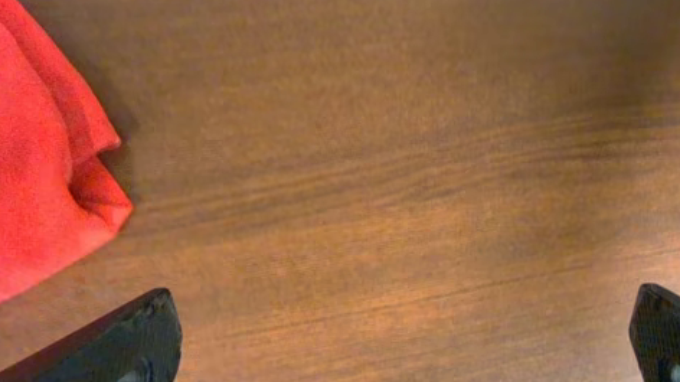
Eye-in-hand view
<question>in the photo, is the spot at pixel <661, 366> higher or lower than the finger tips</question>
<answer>In the photo, the spot at pixel <661, 366> appears lower than the finger tips.</answer>
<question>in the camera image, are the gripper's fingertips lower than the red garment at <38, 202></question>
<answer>Yes.</answer>
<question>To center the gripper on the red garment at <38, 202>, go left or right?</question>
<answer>Left for the red garment at <38, 202>.</answer>
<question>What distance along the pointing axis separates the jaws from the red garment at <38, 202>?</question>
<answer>I'd say 0.143 metres.</answer>
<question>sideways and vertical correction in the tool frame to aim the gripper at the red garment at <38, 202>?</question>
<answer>Move 0.203 metres left and 0.067 metres down.</answer>
